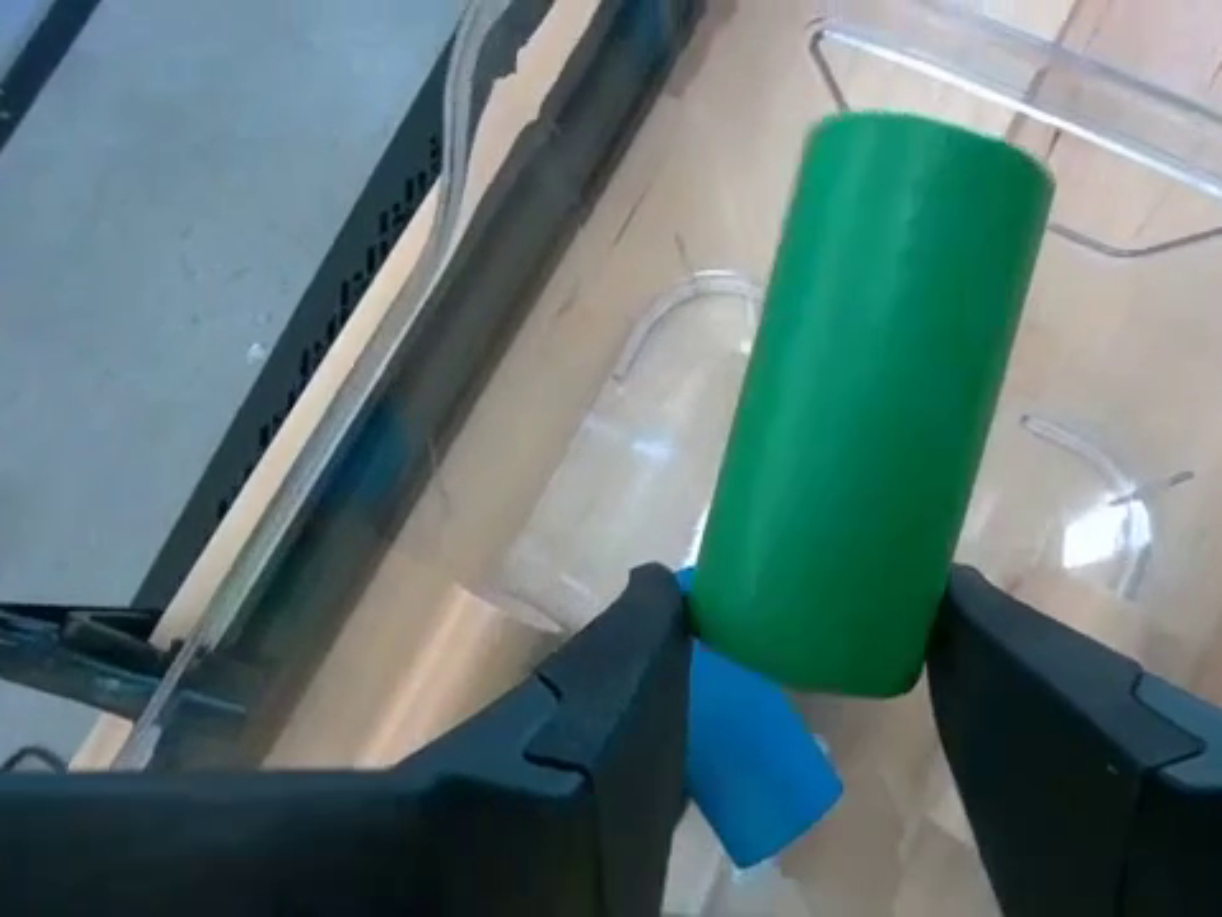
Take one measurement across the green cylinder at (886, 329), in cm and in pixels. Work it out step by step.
Physical size ≈ 6.1 cm
Endpoints: (791, 685), (942, 122)
Size in the image = √((942 − 791)² + (685 − 122)²) = 583 px
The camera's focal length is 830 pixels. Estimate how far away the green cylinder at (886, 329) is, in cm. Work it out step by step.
Depth = focal length × physical size ÷ size in the image = 830 × 6.1 ÷ 583 = 8.7 cm
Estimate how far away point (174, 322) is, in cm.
119.1
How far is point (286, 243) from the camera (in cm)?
119.5
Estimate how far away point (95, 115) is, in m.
1.264
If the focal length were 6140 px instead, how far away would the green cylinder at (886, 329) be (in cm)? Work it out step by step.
Depth = focal length × physical size ÷ size in the image = 6140 × 6.1 ÷ 583 = 64.2 cm
